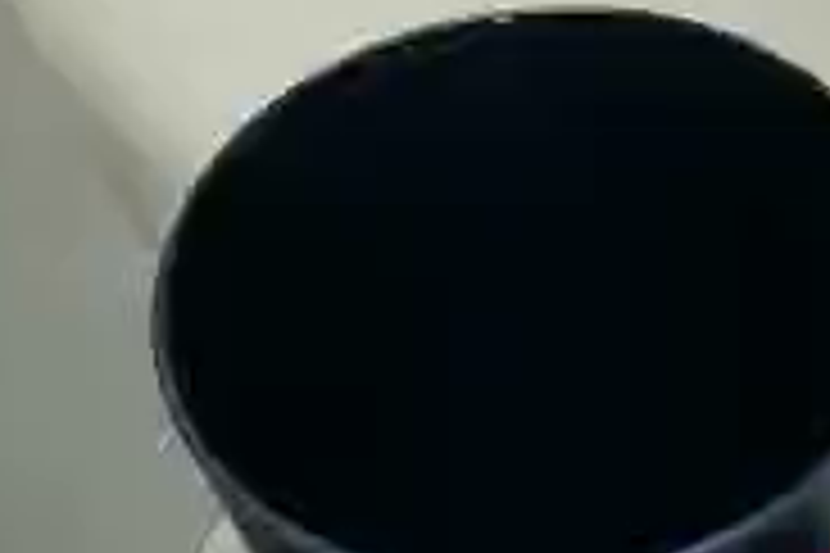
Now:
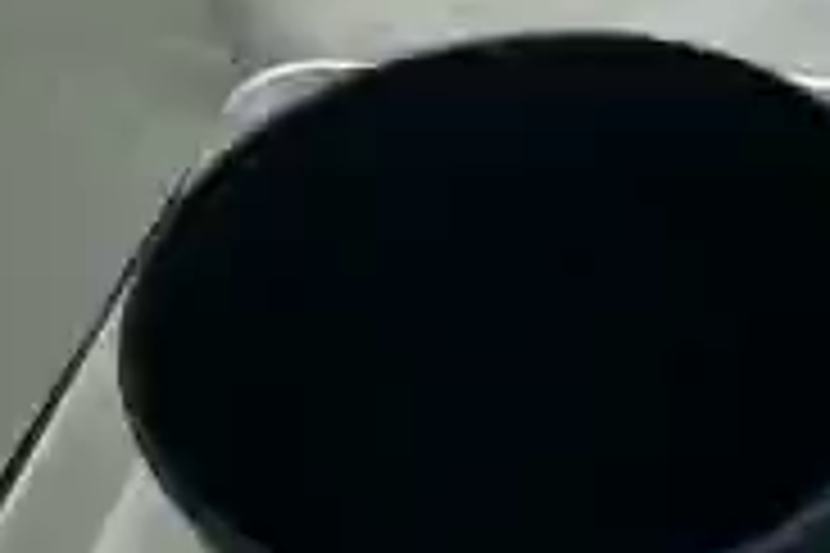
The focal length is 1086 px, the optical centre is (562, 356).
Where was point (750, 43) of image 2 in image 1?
hidden
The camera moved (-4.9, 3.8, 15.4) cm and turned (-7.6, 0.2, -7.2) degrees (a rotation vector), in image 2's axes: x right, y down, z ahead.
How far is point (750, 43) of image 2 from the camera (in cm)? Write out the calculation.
Match in image 1: hidden, so can't triangulate
Estimated depth ≈ 35.4 cm
